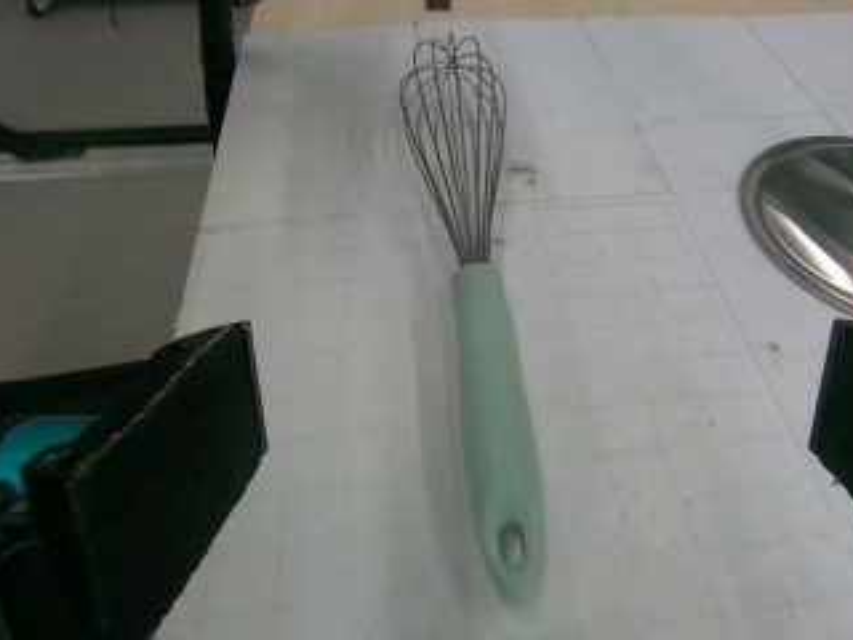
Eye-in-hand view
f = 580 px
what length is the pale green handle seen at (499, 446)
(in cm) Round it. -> My estimate is 13 centimeters.
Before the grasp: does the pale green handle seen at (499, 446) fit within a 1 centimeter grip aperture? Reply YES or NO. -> NO
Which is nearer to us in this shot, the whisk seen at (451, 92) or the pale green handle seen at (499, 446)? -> The nearer one is the pale green handle.
